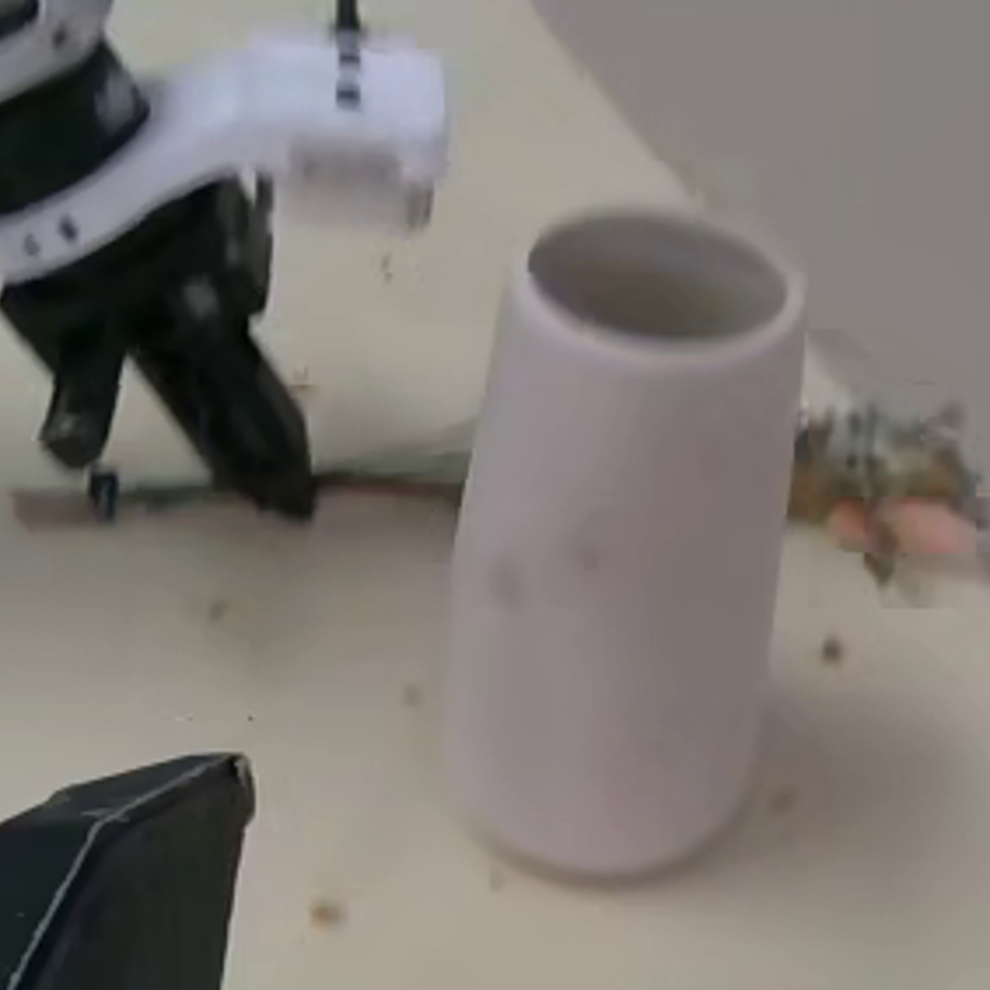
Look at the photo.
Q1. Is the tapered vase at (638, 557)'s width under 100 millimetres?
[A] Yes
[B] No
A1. [A] Yes

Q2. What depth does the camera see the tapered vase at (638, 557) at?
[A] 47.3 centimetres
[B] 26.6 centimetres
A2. [B] 26.6 centimetres

